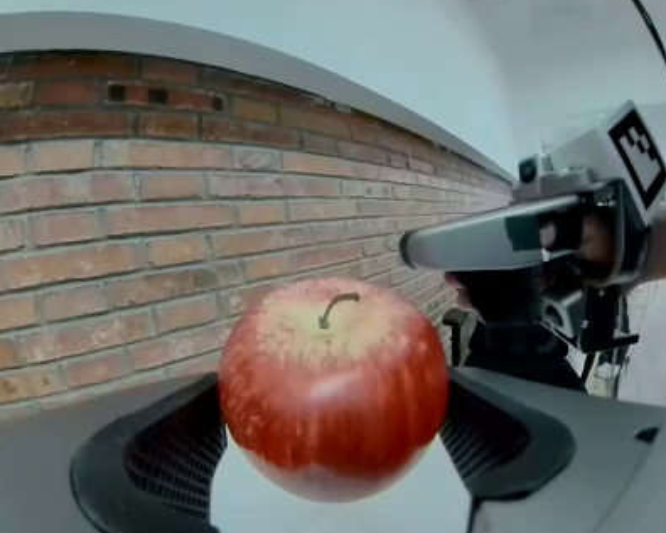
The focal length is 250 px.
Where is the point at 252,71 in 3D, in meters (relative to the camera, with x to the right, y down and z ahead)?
(-0.163, -0.388, 0.419)

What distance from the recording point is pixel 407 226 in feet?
2.94

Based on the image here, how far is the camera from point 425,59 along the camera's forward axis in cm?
75.2

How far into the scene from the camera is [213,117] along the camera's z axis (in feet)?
1.41

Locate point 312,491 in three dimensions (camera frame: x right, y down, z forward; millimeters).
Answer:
(-6, 65, 60)

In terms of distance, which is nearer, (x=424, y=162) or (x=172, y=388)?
(x=172, y=388)

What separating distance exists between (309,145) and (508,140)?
80.21 inches

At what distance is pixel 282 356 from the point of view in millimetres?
64

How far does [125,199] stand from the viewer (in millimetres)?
344

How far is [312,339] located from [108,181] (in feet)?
1.53

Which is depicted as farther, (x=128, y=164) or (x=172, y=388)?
(x=128, y=164)

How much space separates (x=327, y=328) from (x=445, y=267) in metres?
0.09

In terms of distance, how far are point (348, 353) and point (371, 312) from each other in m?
0.02

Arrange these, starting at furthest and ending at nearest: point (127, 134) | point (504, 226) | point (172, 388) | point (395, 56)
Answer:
point (395, 56), point (127, 134), point (504, 226), point (172, 388)

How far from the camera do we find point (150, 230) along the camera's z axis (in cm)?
37.6

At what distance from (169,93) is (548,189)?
57.1 centimetres

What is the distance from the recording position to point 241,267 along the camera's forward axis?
493 millimetres

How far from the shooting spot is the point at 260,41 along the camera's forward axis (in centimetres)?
33.9

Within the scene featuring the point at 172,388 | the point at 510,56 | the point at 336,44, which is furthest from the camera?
the point at 510,56

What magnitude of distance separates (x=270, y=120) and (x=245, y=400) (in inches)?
23.25

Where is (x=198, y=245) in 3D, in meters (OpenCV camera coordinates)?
(-0.246, -0.037, 0.433)

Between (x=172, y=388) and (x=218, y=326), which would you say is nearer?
(x=172, y=388)

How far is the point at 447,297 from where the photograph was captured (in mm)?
1169
